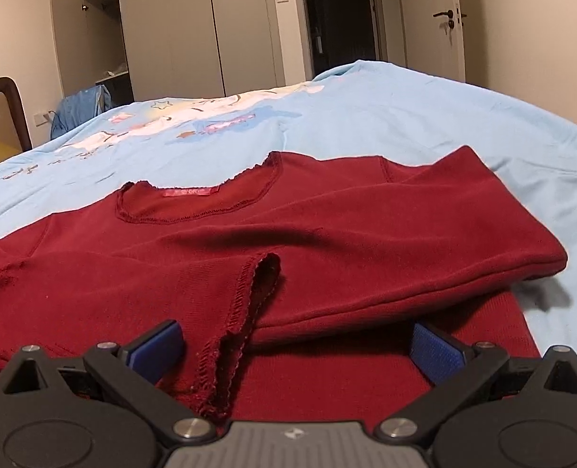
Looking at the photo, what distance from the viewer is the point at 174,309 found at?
15.9cm

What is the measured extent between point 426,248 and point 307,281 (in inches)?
2.50

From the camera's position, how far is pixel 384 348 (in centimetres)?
13.5

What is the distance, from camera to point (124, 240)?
0.863 ft

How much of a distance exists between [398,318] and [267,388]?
61 mm

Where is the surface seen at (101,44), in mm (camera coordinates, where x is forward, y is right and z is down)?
(2731, -1842, -1878)

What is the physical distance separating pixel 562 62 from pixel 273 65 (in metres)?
2.09

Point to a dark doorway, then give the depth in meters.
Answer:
(340,11), 3.661 meters

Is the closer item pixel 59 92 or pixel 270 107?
pixel 270 107

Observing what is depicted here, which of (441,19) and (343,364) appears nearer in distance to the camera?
(343,364)

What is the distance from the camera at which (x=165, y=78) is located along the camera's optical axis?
2.64 metres

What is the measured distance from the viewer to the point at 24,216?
411mm

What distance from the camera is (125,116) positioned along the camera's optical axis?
140.1 cm

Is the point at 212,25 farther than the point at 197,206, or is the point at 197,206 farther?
the point at 212,25

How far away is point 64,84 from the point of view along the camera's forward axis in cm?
236.1

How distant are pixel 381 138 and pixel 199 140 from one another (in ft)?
1.13

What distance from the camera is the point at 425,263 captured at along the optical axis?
164mm

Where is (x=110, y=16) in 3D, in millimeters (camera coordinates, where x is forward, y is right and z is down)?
(2765, -1845, -2259)

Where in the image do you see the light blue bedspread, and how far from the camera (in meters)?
(458,120), 0.436 meters
